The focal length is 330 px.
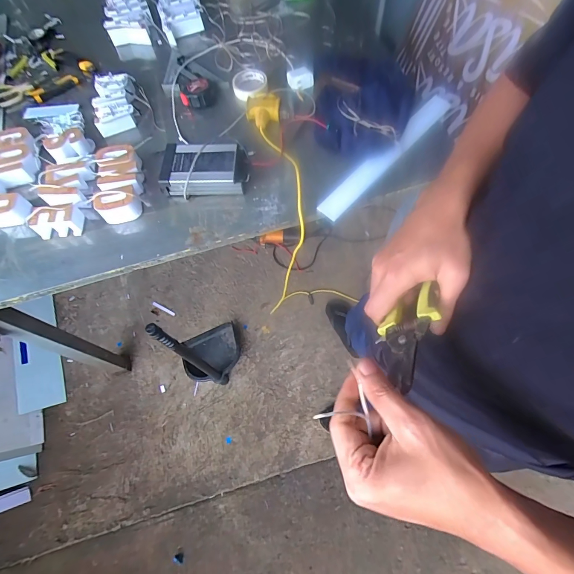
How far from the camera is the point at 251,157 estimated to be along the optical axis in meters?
0.77

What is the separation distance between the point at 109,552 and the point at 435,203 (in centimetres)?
146.5

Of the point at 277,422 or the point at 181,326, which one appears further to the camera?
the point at 181,326

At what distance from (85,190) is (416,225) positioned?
0.74 metres

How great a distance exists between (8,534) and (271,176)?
1.55 m

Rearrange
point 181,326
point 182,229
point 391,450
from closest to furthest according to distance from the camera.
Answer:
point 391,450, point 182,229, point 181,326

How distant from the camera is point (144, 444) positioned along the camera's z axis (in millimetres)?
1271

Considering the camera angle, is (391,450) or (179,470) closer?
(391,450)

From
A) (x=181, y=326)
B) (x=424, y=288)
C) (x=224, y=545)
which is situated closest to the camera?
(x=424, y=288)

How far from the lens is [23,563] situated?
114.0 cm

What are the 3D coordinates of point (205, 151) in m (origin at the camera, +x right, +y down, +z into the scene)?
(-0.183, -0.305, 0.742)

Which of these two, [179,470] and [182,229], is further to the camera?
[179,470]

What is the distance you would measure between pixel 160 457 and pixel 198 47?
1.41 m

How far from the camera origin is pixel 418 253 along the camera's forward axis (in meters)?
0.31

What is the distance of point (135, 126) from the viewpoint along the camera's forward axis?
2.846 feet

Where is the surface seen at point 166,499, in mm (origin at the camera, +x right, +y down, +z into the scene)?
(-427, 752, 1172)

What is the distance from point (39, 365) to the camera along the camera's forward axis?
1356mm

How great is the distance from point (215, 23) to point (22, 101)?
2.024 ft

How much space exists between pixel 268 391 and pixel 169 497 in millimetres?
498

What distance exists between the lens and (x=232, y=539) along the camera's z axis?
1.12 meters

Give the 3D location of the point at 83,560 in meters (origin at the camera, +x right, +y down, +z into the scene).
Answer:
(-0.689, 0.927, 1.121)

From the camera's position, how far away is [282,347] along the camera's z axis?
137.1 centimetres

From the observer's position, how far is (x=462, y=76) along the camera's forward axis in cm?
137.7
